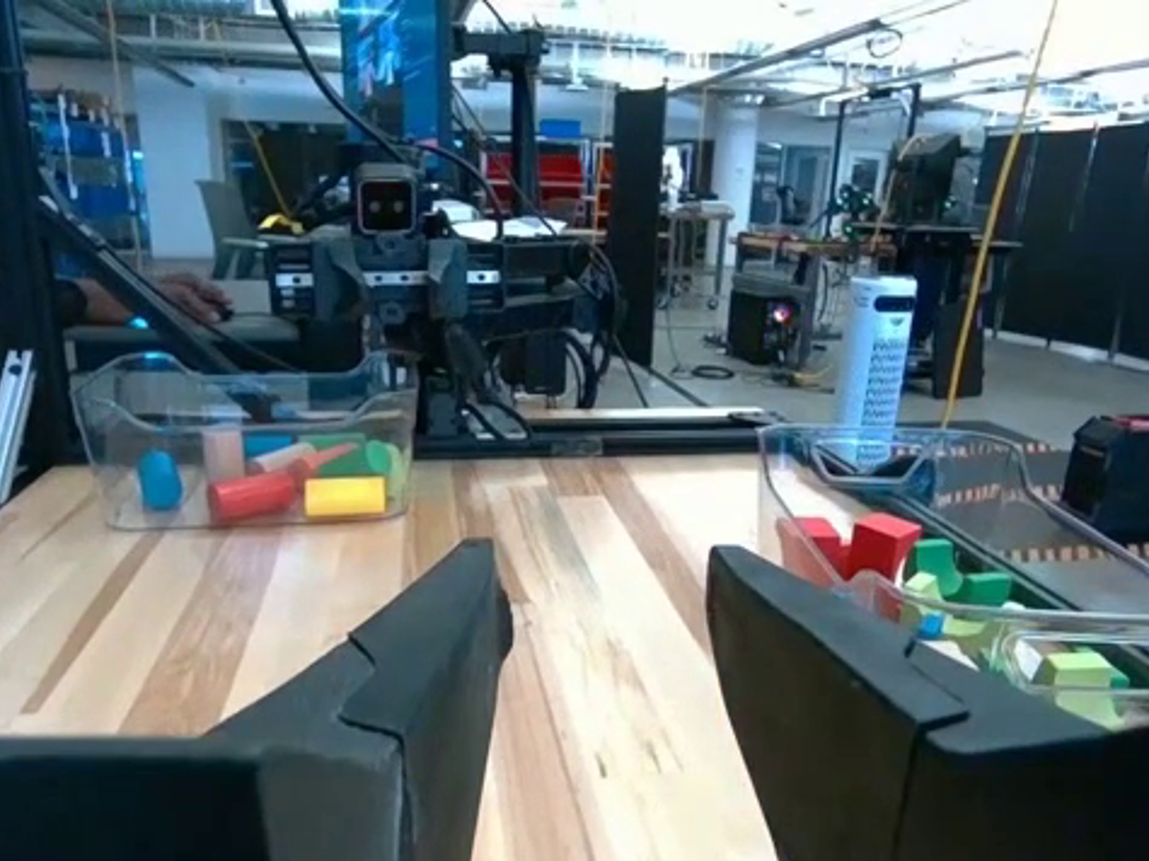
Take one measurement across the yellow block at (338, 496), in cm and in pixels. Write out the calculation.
Real size ~ 6.1 cm
Edge pixels: (305, 499), (384, 494)
Size in the image = sqrt((384 - 305)**2 + (499 - 494)**2) = 79 px
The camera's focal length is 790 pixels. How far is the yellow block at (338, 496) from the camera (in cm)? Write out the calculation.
Depth = focal length * real size / size in the image = 790 * 6.1 / 79 = 61.0 cm
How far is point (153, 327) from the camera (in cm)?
70.1
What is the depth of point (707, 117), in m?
5.18
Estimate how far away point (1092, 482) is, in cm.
272.7
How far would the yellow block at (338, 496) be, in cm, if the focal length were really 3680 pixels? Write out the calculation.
Depth = focal length * real size / size in the image = 3680 * 6.1 / 79 = 284.2 cm
